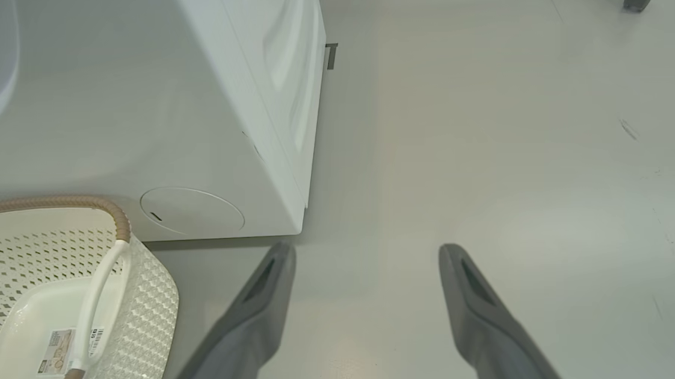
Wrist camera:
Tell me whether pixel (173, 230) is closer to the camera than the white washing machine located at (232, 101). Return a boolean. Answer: False
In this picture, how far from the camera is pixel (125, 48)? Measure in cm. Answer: Approximately 27.6 centimetres
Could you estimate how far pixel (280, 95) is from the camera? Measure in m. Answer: Approximately 0.438 metres
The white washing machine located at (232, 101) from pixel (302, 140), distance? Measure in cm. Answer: Approximately 21.3 centimetres
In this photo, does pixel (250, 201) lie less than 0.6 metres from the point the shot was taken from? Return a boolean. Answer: True
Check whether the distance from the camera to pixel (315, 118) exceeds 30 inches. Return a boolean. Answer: False
